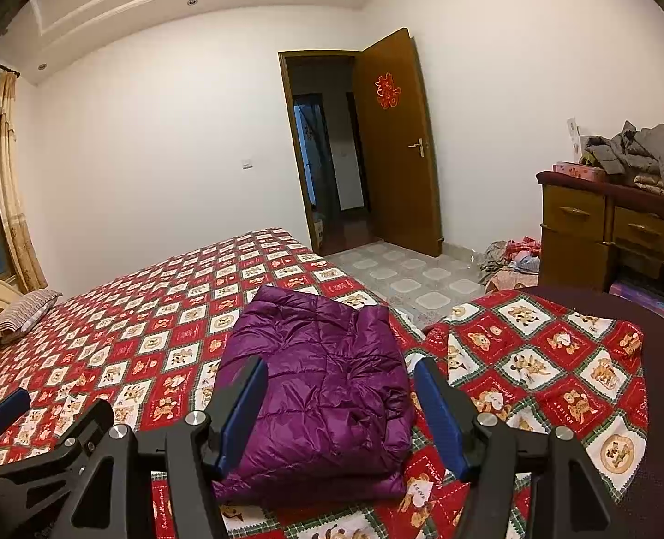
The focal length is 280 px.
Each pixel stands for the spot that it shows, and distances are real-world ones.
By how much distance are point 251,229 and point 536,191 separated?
2.172m

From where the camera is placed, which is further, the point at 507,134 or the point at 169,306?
the point at 507,134

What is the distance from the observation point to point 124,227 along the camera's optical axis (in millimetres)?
1818

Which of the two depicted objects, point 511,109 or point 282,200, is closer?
point 511,109

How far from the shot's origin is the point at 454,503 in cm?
16.5

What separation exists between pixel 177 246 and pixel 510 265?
239.5 cm

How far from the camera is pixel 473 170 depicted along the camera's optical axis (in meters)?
1.792

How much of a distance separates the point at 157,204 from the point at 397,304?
6.458 ft

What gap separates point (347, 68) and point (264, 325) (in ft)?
10.525

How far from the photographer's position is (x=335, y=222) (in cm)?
408.5

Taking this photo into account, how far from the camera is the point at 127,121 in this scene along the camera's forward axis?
1639 millimetres

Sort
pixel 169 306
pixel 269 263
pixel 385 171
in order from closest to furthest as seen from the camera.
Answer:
1. pixel 169 306
2. pixel 269 263
3. pixel 385 171

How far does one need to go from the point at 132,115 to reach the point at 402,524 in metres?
2.722

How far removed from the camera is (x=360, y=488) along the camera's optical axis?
0.679 ft

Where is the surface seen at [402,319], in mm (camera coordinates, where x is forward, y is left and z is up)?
(505, -129, -91)

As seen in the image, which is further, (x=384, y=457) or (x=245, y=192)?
(x=245, y=192)

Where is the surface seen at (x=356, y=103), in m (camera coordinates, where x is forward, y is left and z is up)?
(2.603, -0.248, 1.752)

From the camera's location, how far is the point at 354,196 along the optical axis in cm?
446.8

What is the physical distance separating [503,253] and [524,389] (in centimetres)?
159.9

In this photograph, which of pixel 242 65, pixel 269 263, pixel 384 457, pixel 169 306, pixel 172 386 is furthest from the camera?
pixel 242 65

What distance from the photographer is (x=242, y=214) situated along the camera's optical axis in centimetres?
229.1

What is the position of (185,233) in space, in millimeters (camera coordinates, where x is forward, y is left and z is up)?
(2093, 1194, 304)

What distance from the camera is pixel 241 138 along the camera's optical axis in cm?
213.2
